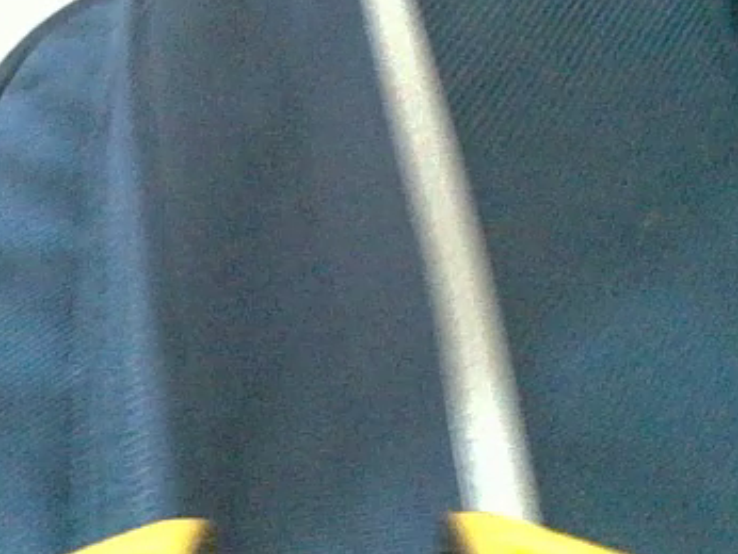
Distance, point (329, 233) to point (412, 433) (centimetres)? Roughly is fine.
4 cm

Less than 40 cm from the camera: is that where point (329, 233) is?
yes

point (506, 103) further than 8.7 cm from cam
yes

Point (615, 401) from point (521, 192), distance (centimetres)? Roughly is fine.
5 cm

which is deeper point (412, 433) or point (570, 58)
point (570, 58)

